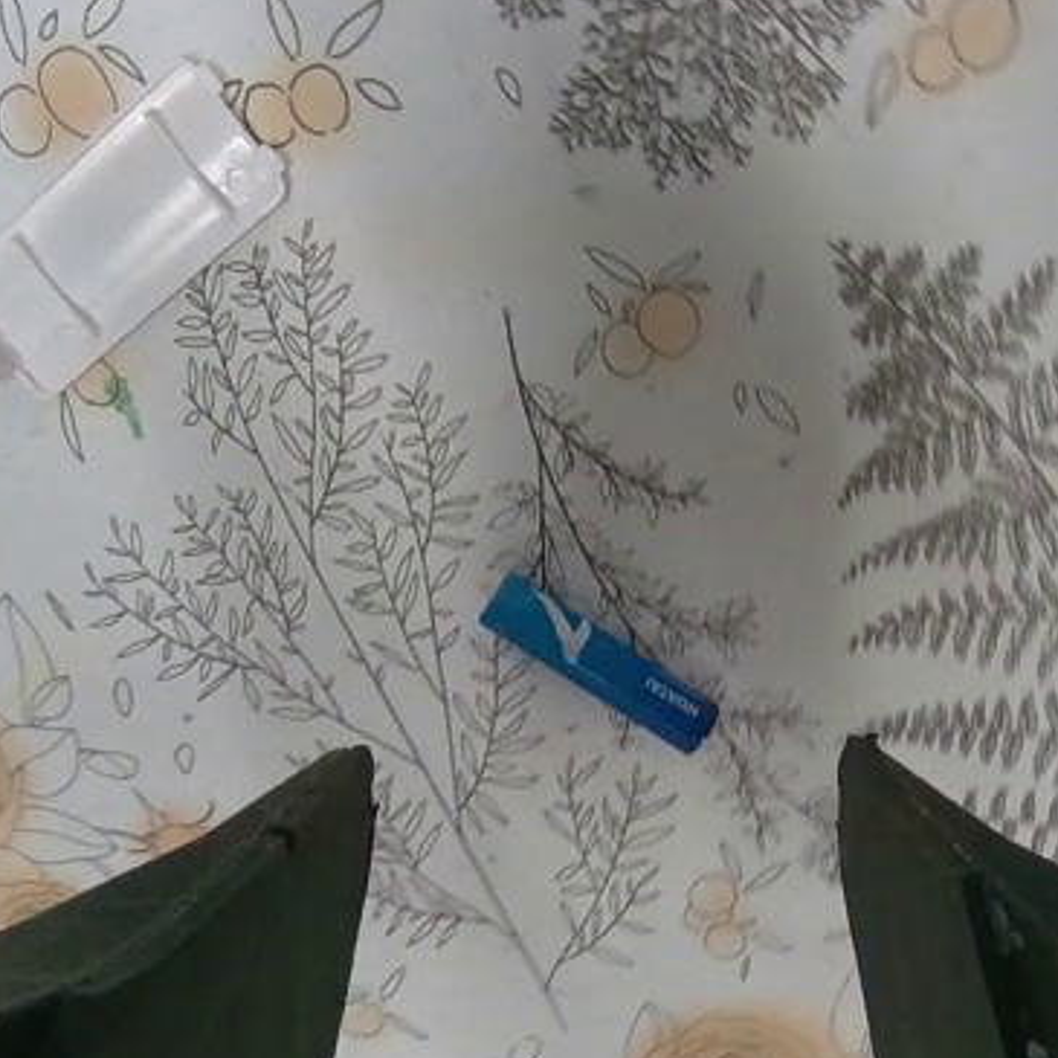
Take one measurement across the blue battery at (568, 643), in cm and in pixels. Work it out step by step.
Actual size ~ 4.4 cm
Edge pixels: (493, 595), (708, 733)
Apparent size = sqrt((708 - 493)**2 + (733 - 595)**2) = 255 px
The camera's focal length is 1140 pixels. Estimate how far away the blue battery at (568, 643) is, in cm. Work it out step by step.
Distance from the camera = focal length * actual size / apparent size = 1140 * 4.4 / 255 = 19.7 cm
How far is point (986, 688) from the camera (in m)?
0.195
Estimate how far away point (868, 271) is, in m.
0.171
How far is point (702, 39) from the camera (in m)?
0.161
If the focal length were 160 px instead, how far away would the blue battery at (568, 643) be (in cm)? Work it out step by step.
Distance from the camera = focal length * actual size / apparent size = 160 * 4.4 / 255 = 2.8 cm
